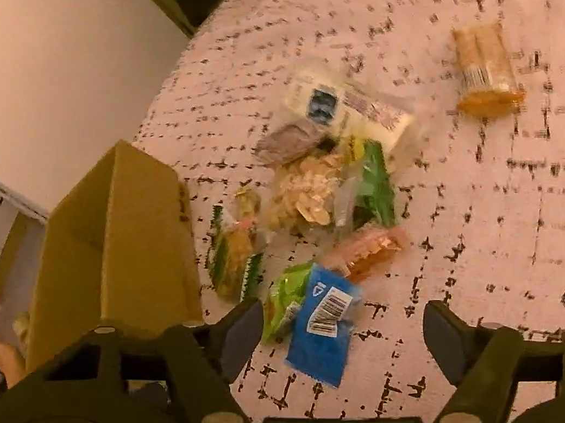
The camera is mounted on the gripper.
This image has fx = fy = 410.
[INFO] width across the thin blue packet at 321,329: 0.03m
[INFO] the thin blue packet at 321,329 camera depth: 0.23m
